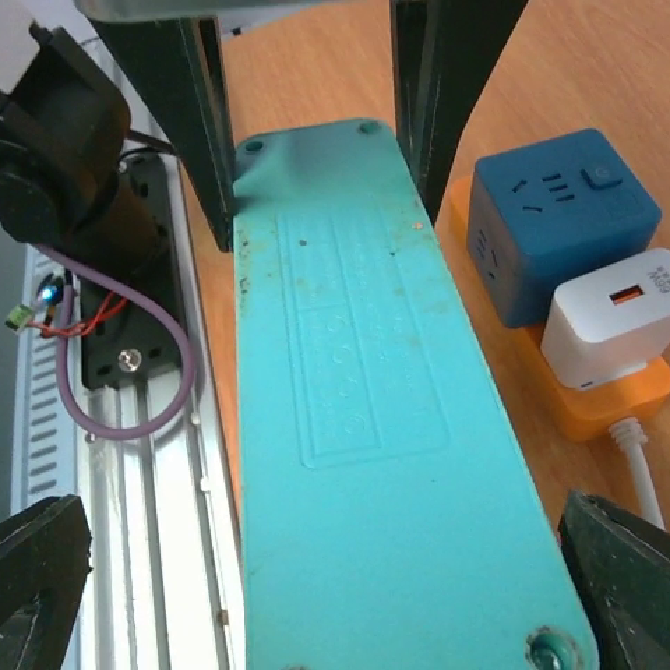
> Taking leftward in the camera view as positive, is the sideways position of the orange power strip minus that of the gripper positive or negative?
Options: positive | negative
negative
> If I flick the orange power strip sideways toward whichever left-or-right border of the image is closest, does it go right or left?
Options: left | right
right
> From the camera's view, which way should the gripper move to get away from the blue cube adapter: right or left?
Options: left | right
left
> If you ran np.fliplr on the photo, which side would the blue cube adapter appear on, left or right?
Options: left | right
left
